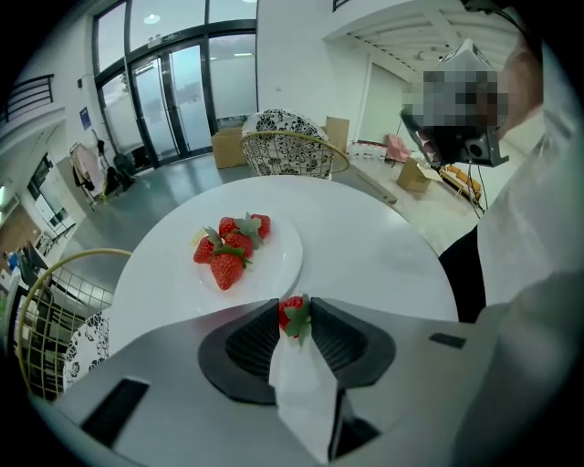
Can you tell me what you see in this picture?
A gripper holds a red strawberry-like item with green leaves near a round white table, where more strawberries sit on a white plate, with patterned chairs and glass doors beyond.

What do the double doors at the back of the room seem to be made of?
They seem to be made of glass set in dark frames.

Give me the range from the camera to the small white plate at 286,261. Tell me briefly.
I'd say 0.152 metres.

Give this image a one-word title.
Strawberries

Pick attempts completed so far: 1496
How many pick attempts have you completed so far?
I have completed 1496 pick attempts so far.

